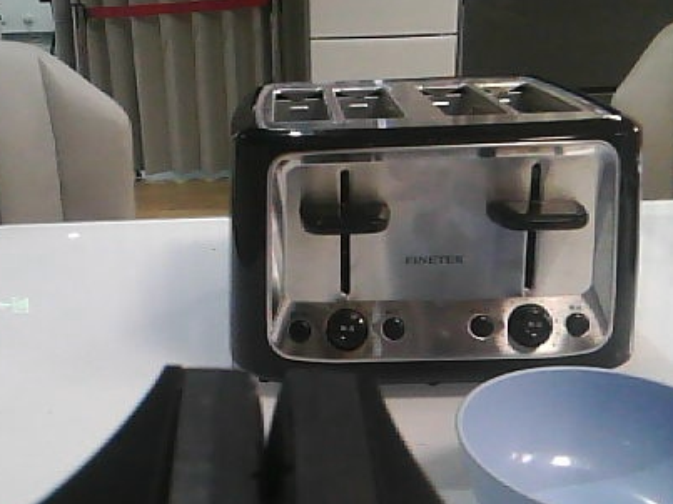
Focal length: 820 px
Between the blue bowl located at (x=612, y=473) and the toaster, the tinier object in reality is the blue bowl.
If the toaster were picked up and set down at the blue bowl located at (x=612, y=473), it would have traveled across the image to the right.
Looking at the image, the blue bowl located at (x=612, y=473) is positioned relative to the toaster in this vertical direction: down.
